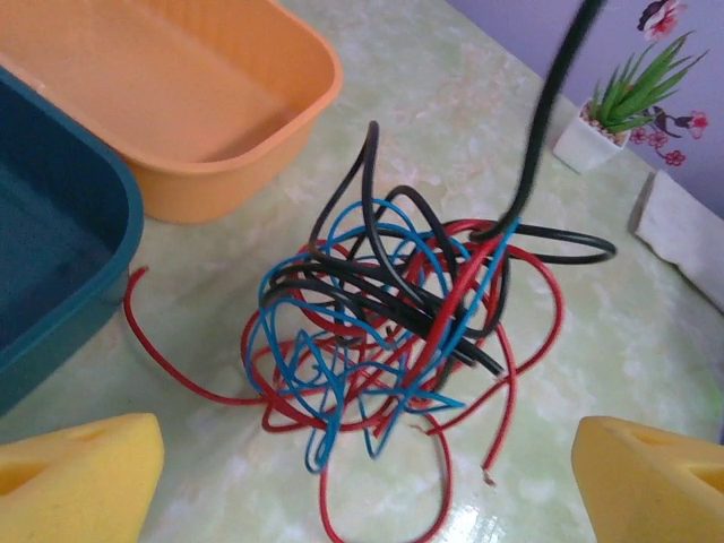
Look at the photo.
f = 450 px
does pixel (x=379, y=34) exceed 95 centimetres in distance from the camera No
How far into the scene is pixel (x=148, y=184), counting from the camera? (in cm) ~21.8 centimetres
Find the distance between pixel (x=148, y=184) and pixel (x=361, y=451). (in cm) ~17.4 centimetres
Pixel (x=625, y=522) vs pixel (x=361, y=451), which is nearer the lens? Pixel (x=625, y=522)
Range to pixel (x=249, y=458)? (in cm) ~21.5 centimetres
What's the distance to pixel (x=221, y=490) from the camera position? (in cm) ~20.4 centimetres
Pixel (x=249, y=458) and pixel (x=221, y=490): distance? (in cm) ~1.8 centimetres
